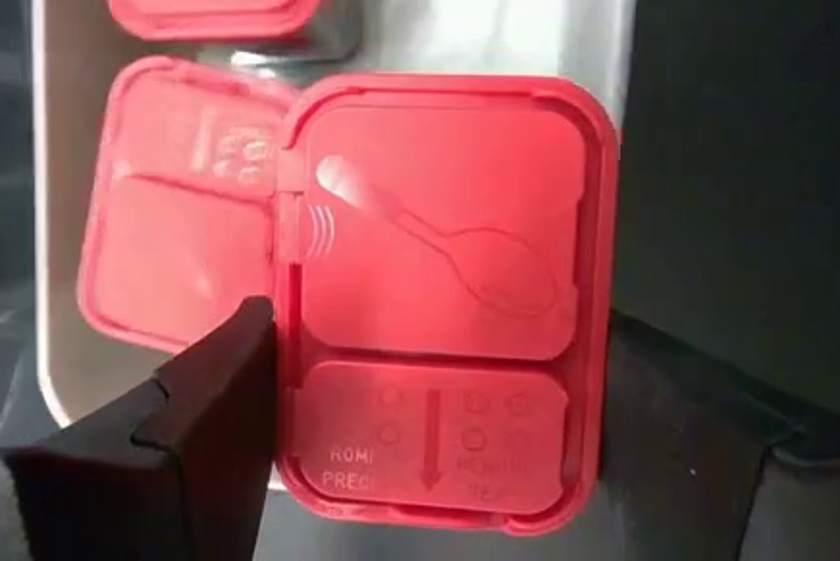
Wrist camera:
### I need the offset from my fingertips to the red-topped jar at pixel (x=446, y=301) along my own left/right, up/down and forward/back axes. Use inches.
right: 0.1 inches, then up: 0.6 inches, then back: 0.7 inches

